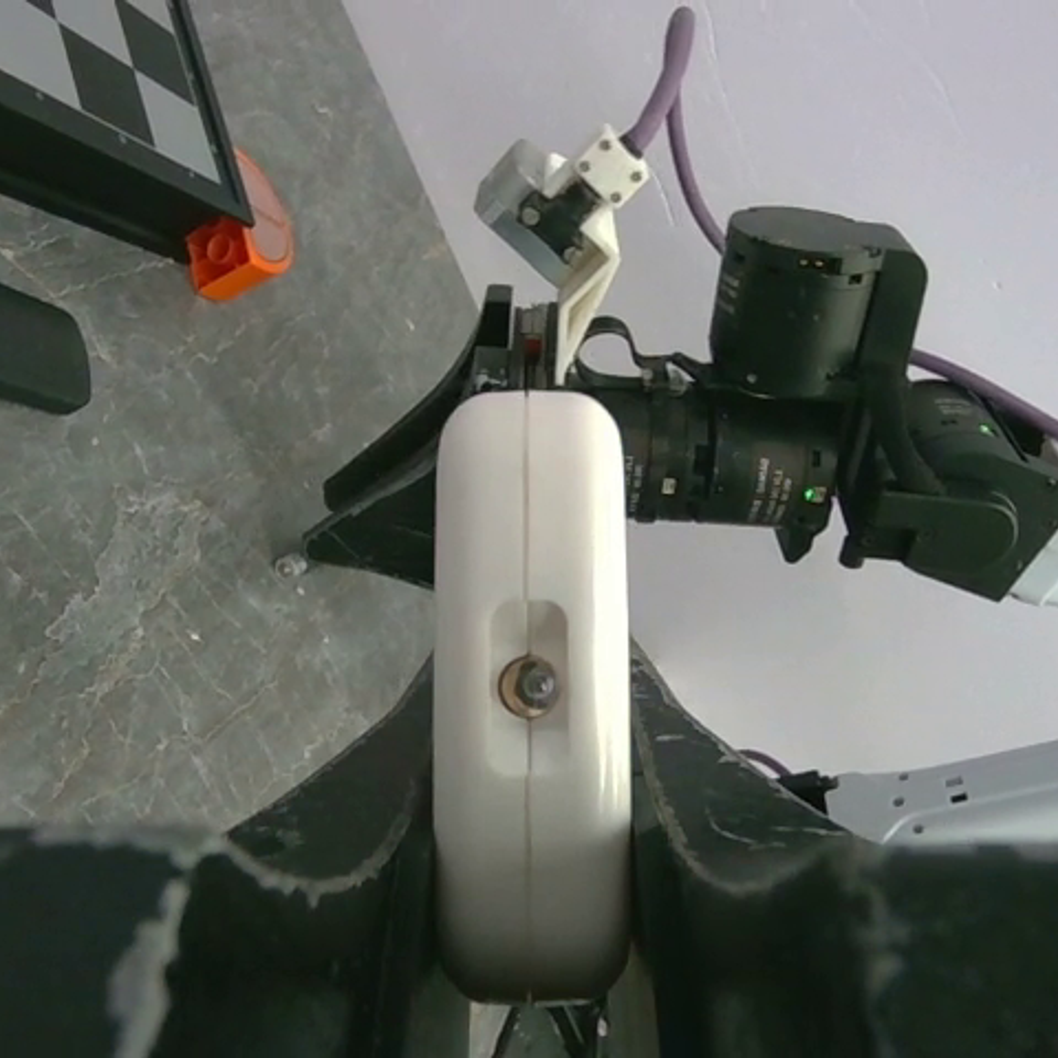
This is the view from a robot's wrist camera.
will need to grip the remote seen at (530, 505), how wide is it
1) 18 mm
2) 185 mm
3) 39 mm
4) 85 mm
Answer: 1) 18 mm
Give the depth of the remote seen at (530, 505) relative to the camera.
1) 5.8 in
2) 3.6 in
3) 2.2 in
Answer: 2) 3.6 in
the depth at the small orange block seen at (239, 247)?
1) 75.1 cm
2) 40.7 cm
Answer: 2) 40.7 cm
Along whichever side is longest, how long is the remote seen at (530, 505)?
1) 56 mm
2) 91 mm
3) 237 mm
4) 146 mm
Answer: 1) 56 mm
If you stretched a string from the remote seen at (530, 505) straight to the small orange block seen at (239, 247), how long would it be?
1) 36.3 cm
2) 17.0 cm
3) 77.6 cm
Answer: 1) 36.3 cm
